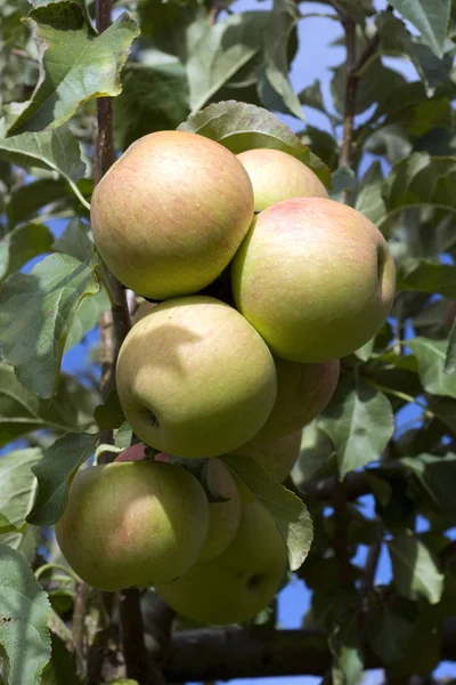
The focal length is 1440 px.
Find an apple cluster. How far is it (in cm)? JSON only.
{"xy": [217, 361], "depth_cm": 61.0}
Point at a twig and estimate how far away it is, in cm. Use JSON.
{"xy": [341, 532], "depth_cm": 94.6}
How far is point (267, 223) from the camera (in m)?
0.64
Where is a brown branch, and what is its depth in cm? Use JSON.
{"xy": [348, 93], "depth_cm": 95.7}
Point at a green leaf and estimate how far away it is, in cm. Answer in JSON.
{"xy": [251, 133], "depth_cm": 70.8}
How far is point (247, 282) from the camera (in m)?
0.64
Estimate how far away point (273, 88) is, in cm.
90.6
